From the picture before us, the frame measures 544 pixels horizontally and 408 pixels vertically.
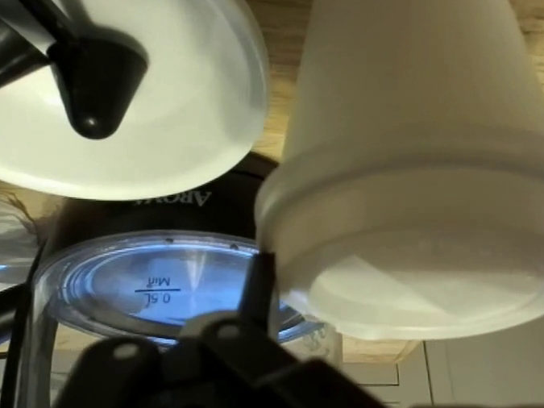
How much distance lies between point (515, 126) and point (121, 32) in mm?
162

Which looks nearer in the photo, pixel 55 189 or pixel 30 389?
pixel 55 189

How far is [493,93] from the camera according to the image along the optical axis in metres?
0.134

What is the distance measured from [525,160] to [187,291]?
0.214 metres

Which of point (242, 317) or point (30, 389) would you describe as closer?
point (242, 317)

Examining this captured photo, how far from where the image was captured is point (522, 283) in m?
0.129

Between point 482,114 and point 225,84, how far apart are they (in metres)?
0.126

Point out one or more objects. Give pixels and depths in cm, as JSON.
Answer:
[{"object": "white bowl", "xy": [186, 96], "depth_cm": 25.0}, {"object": "white lid", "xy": [437, 224], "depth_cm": 11.8}, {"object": "kettle", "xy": [161, 288], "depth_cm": 30.2}]

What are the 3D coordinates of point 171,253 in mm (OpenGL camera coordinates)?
(-46, -23, -276)

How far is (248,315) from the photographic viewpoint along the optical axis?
0.125 meters

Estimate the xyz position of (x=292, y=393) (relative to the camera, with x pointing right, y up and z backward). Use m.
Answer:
(0.003, -0.029, -0.090)

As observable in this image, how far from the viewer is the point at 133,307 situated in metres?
0.319

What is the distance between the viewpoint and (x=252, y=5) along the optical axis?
230 millimetres

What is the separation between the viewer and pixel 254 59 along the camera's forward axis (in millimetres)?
214

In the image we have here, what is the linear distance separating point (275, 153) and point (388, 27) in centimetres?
16.2

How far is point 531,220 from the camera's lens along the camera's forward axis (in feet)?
0.388

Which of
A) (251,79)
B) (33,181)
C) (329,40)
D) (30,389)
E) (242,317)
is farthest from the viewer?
(30,389)

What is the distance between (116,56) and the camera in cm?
23.4
